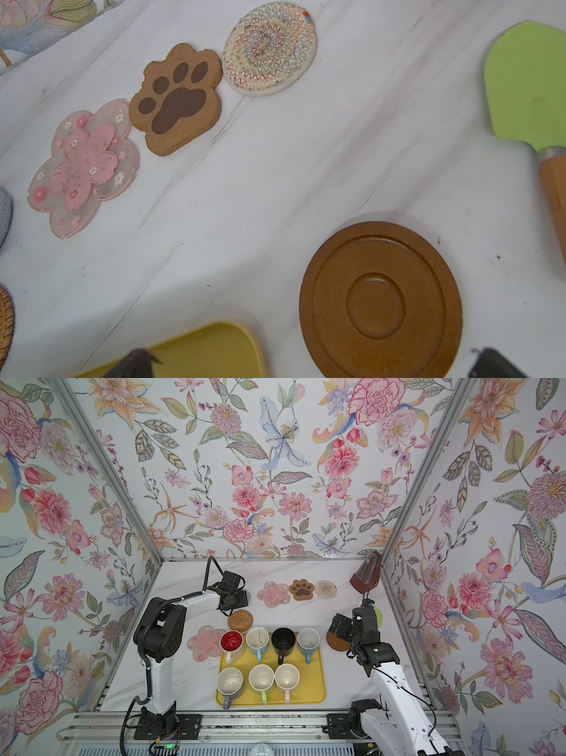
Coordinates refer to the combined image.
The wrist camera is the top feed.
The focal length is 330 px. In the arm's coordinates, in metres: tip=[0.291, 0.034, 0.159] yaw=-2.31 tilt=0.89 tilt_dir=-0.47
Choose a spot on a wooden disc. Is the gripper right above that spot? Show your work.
Wooden disc: at (380, 310)
Going straight down, the gripper lands at: (372, 339)
Error right in the image ~ 0.006 m
Error up in the image ~ 0.017 m
Image right, in the arm's axes = (cos(yaw), sin(yaw)) = (cos(-2.31), sin(-2.31)) = (-0.674, -0.739)
Image up, in the arm's axes = (-sin(yaw), cos(yaw)) = (0.739, -0.674)
Move = error right * image right + error up * image up = 0.006 * (-0.674, -0.739) + 0.017 * (0.739, -0.674) = (0.009, -0.016) m
Goal = tip + move = (0.291, 0.034) + (0.009, -0.016) = (0.300, 0.018) m
Length of the move = sqrt(0.009**2 + (-0.016)**2) = 0.018 m
Lined up (within 0.02 m)? 0.018 < 0.02, so yes
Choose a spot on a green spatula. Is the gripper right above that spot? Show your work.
Green spatula: at (547, 80)
Going straight down, the gripper lands at: (372, 339)
Error right in the image ~ 0.140 m
Error up in the image ~ 0.161 m
Image right, in the arm's axes = (cos(yaw), sin(yaw)) = (cos(-2.31), sin(-2.31)) = (-0.674, -0.739)
Image up, in the arm's axes = (-sin(yaw), cos(yaw)) = (0.739, -0.674)
Move = error right * image right + error up * image up = 0.140 * (-0.674, -0.739) + 0.161 * (0.739, -0.674) = (0.025, -0.212) m
Goal = tip + move = (0.291, 0.034) + (0.025, -0.212) = (0.316, -0.178) m
Length of the move = sqrt(0.025**2 + (-0.212)**2) = 0.213 m
Lined up (within 0.02 m)? 0.213 >= 0.02, so no
